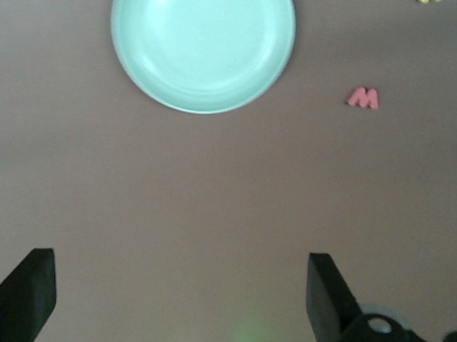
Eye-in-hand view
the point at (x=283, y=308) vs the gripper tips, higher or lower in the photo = Lower
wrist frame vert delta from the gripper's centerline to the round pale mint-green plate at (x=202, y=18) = Up by 6in
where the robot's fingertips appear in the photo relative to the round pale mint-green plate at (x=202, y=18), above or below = Below
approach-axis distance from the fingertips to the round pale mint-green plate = 13in
